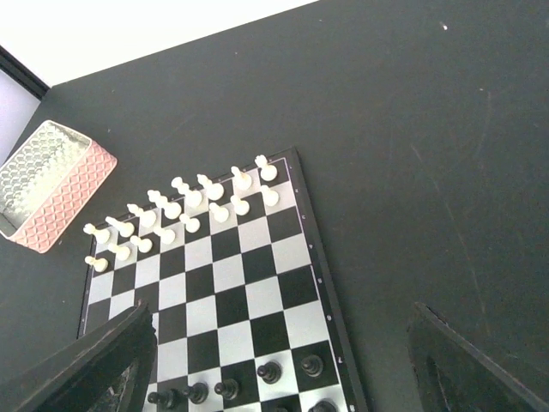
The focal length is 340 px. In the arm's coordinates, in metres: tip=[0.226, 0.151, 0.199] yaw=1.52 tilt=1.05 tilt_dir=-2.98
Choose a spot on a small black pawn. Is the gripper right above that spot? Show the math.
Small black pawn: at (227, 388)
Where the gripper would land: (369, 380)
Offset right in the image ~ -0.103 m
Offset up in the image ~ -0.005 m
Image right, in the arm's axes = (cos(yaw), sin(yaw)) = (cos(1.52), sin(1.52)) = (0.051, 0.999)
Image up, in the arm's axes = (-sin(yaw), cos(yaw)) = (-0.999, 0.051)
Move = offset right * image right + offset up * image up = -0.103 * (0.051, 0.999) + (-0.005) * (-0.999, 0.051) = (0.000, -0.103) m
Goal = tip + move = (0.226, 0.151) + (0.000, -0.103) = (0.226, 0.048) m
Length of the move = sqrt(0.000**2 + (-0.103)**2) = 0.103 m
Lined up (within 0.02 m)? 0.103 >= 0.02, so no
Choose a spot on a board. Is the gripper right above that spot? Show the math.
Board: at (238, 293)
Where the gripper would land: (369, 380)
Offset right in the image ~ -0.104 m
Offset up in the image ~ 0.072 m
Image right, in the arm's axes = (cos(yaw), sin(yaw)) = (cos(1.52), sin(1.52)) = (0.051, 0.999)
Image up, in the arm's axes = (-sin(yaw), cos(yaw)) = (-0.999, 0.051)
Move = offset right * image right + offset up * image up = -0.104 * (0.051, 0.999) + 0.072 * (-0.999, 0.051) = (-0.077, -0.100) m
Goal = tip + move = (0.226, 0.151) + (-0.077, -0.100) = (0.149, 0.051) m
Length of the move = sqrt((-0.077)**2 + (-0.100)**2) = 0.126 m
Lined up (within 0.02 m)? 0.126 >= 0.02, so no
